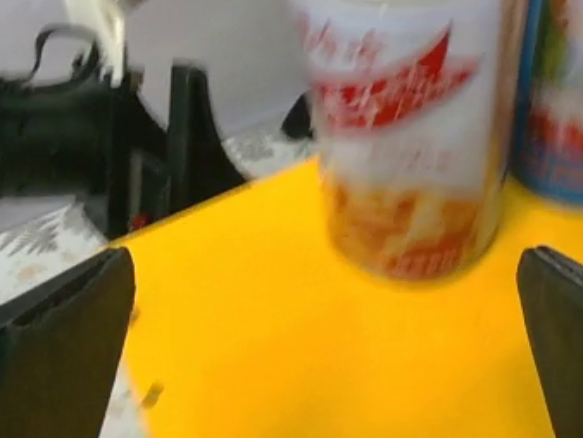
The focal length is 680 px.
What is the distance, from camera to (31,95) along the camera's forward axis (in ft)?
1.050

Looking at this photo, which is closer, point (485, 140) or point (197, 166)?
point (485, 140)

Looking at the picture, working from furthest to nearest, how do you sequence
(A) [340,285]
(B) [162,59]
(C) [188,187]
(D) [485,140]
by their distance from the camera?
(B) [162,59] → (C) [188,187] → (A) [340,285] → (D) [485,140]

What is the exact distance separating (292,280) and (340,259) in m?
0.019

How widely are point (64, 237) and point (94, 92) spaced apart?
1.470ft

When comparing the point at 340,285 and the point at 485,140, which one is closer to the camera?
the point at 485,140

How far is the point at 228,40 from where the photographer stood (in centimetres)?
76.1

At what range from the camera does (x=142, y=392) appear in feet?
0.729

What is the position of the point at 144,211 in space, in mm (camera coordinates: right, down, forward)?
(-72, -4, 339)

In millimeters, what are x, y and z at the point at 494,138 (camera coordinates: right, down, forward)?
(57, -23, 187)

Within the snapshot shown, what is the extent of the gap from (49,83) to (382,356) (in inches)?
8.47

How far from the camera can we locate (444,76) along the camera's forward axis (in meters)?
0.161

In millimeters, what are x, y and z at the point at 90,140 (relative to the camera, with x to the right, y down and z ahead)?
(-96, -38, 329)

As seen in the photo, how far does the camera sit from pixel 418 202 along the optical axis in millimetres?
196

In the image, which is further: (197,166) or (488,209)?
(197,166)

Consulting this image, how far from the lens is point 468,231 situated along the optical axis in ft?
0.696

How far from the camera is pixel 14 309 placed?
0.357 feet

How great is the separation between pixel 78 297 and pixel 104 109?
0.731 ft

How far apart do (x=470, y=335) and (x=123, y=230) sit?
0.630 ft

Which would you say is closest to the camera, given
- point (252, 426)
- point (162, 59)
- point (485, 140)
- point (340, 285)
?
point (485, 140)

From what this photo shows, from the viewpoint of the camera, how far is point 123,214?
1.120ft

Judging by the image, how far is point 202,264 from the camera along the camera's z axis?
25.1cm

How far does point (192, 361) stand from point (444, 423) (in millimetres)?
83
